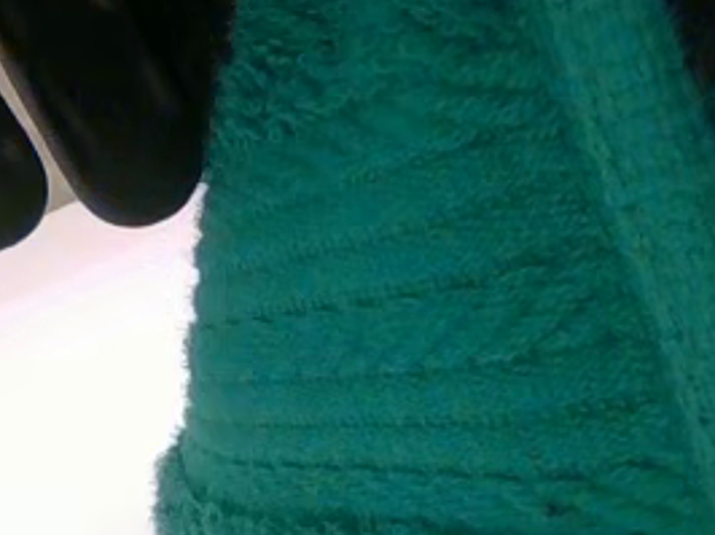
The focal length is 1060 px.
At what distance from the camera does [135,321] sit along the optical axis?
0.474 meters

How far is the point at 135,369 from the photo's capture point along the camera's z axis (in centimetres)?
42.7

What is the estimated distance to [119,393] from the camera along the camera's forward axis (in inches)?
16.19

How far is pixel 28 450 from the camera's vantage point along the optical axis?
1.291 feet

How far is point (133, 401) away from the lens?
1.320 ft

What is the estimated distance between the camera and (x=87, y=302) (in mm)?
517
